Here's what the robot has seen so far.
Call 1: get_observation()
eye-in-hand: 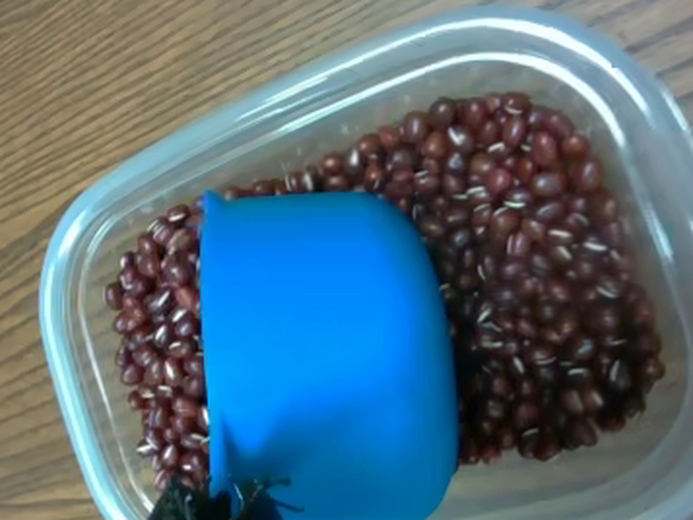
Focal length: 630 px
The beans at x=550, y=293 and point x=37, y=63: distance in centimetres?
roughly 22.0 cm

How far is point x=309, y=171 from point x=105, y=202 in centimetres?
roughly 5.6 cm

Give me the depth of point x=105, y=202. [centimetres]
roughly 15.8 cm

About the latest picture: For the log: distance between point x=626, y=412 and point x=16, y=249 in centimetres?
roughly 23.5 cm

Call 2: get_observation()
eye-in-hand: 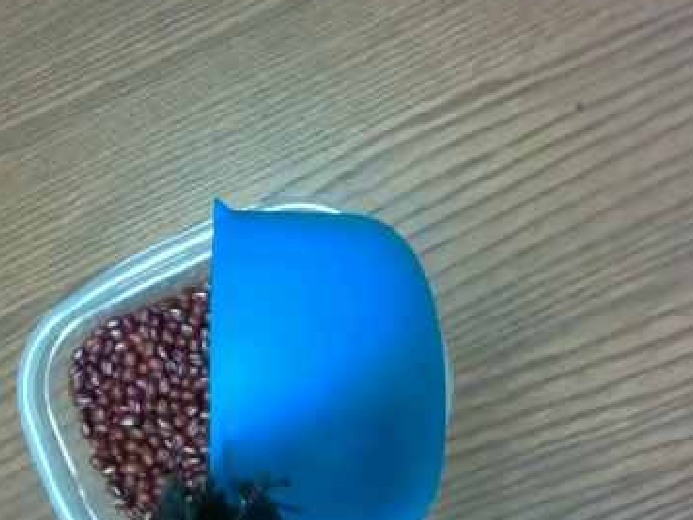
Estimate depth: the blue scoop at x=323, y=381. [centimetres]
roughly 10.6 cm

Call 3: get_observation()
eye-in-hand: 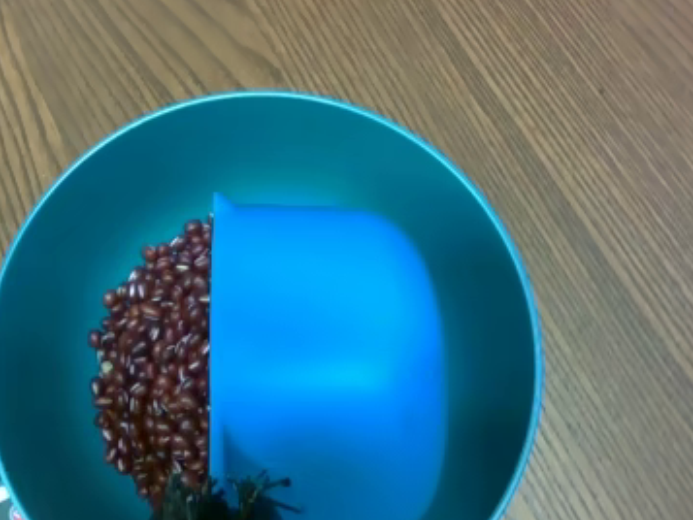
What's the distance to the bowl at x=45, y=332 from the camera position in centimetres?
roughly 20.1 cm

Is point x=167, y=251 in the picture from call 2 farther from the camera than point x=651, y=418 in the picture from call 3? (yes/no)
no

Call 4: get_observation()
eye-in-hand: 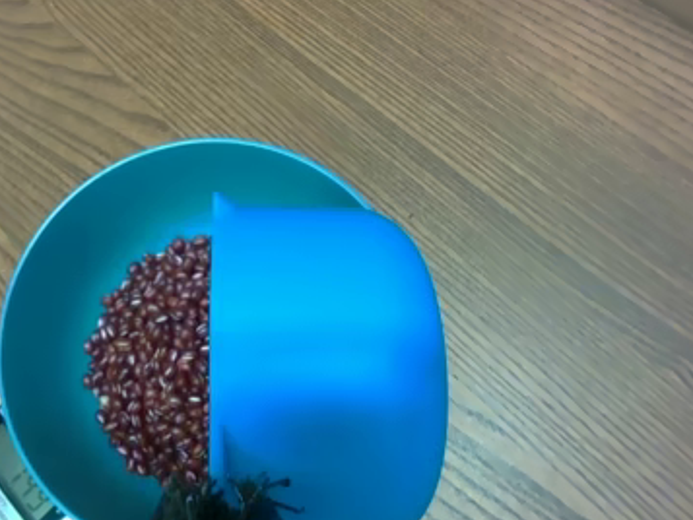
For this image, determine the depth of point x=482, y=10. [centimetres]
roughly 40.8 cm

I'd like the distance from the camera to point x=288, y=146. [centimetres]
roughly 37.5 cm

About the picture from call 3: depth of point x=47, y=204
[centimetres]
roughly 19.1 cm

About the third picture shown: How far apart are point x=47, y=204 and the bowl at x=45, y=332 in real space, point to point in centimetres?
roughly 4.4 cm

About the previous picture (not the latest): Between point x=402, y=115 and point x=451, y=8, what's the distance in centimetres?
roughly 6.8 cm

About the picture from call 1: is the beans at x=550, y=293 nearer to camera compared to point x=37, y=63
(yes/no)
yes

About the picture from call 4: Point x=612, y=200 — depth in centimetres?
roughly 37.2 cm

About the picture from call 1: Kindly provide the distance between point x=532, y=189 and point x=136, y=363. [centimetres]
roughly 11.5 cm

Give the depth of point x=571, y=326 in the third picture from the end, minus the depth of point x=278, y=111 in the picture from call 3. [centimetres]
9.2 cm

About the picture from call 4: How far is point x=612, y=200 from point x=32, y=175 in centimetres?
roughly 33.3 cm

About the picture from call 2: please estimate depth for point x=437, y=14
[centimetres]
roughly 32.4 cm

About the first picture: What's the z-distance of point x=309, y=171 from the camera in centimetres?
roughly 17.5 cm

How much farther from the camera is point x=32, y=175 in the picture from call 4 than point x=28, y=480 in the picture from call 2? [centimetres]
7.2 cm

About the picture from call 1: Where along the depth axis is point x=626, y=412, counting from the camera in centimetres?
roughly 15.1 cm

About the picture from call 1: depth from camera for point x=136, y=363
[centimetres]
roughly 17.5 cm

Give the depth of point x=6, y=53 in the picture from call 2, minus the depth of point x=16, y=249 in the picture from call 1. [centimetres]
6.2 cm

